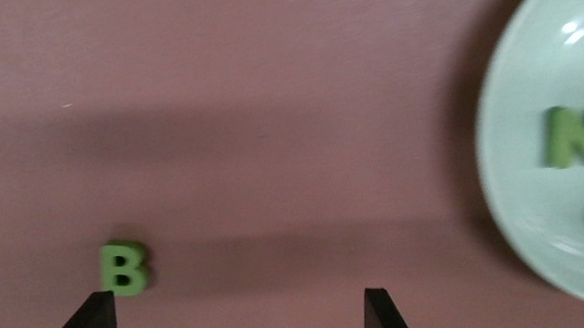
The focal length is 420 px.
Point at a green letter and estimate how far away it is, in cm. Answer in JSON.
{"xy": [123, 271], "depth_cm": 23.9}
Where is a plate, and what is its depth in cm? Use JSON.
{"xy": [545, 125], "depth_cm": 21.7}
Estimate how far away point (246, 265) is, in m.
0.242
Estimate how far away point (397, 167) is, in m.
0.228
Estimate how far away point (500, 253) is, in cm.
23.4
